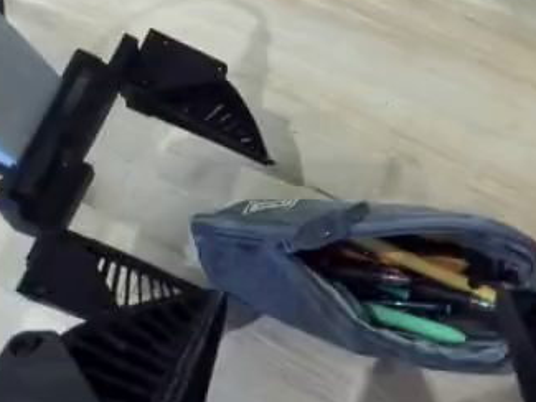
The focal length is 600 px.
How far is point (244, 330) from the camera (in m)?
0.442
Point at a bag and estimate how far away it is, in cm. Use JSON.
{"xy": [256, 239], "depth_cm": 36.0}
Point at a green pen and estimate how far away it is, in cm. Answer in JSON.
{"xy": [396, 318], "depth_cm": 37.6}
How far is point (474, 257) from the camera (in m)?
0.386
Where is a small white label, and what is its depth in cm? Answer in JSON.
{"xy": [282, 203], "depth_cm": 40.1}
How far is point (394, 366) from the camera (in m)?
0.416
